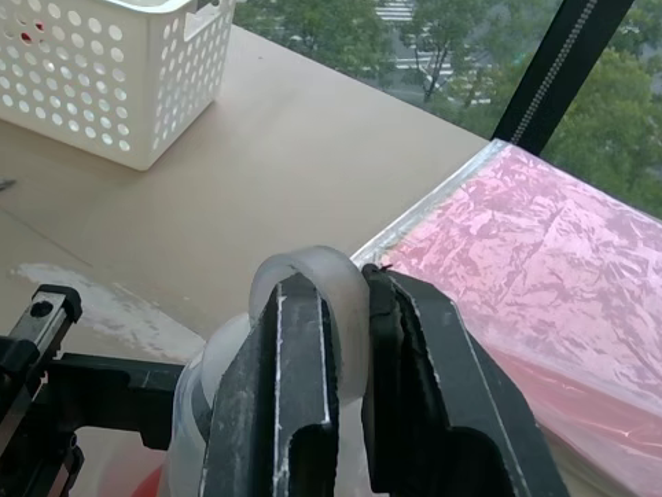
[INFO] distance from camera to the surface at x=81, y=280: 30.1 centimetres
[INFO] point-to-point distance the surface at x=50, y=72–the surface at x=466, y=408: 35.9 centimetres
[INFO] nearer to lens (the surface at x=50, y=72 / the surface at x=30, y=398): the surface at x=30, y=398
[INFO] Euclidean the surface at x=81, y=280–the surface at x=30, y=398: 18.4 centimetres
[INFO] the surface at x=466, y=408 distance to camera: 6.5 centimetres
